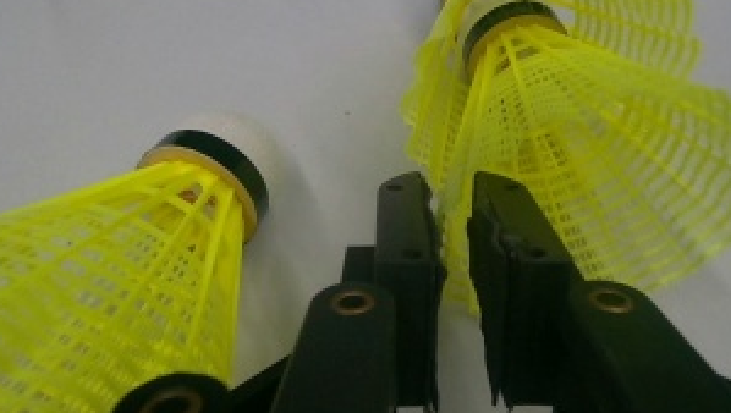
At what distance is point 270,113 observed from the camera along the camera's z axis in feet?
0.475

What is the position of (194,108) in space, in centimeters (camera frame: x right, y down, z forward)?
(-4.5, -2.6, 14.4)

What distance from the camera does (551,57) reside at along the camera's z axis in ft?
0.312

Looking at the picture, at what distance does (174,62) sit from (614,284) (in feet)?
0.428

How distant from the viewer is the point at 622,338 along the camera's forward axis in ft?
0.191

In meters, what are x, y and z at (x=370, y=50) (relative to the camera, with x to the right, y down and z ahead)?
(0.002, -0.047, 0.159)

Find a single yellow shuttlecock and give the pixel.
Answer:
(69,267)

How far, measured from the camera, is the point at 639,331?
0.059m

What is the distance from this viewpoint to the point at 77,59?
149mm

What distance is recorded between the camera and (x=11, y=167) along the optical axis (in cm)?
13.2

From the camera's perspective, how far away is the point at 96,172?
0.434ft

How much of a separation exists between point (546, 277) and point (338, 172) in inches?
3.05

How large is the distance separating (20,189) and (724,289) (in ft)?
0.563

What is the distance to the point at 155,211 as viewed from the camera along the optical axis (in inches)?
3.92

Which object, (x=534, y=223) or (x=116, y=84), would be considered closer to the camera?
(x=534, y=223)

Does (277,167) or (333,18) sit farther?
(333,18)

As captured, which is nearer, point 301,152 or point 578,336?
point 578,336

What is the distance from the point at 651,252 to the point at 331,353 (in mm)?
102
